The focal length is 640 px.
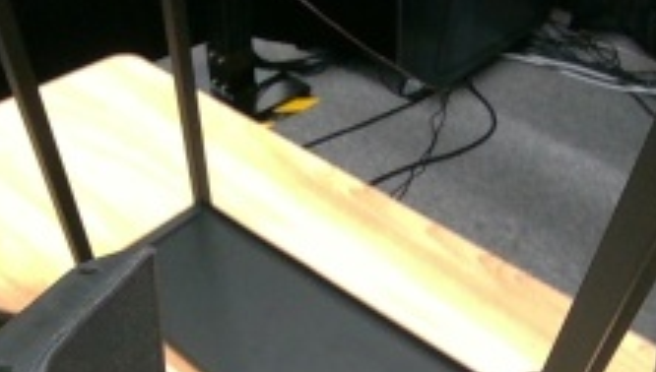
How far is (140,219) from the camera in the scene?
0.433 meters

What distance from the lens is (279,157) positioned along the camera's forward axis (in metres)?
0.474

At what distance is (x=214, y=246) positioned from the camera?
38.5 centimetres

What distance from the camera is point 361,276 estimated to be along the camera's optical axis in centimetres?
38.7

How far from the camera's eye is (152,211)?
44.0 centimetres

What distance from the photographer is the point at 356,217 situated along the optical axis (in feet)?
1.406

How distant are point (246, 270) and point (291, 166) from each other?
0.383ft

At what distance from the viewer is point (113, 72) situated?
576 millimetres

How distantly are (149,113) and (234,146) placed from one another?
0.090m

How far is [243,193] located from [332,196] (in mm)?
61

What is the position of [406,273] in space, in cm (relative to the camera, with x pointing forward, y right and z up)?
(39.0, 4.8, -5.4)

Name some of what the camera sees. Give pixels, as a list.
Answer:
- slim rack post (642, 240)

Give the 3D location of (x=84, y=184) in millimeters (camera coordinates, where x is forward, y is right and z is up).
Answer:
(462, -172, 0)

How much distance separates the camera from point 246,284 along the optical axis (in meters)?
0.362

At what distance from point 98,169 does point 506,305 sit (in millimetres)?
301
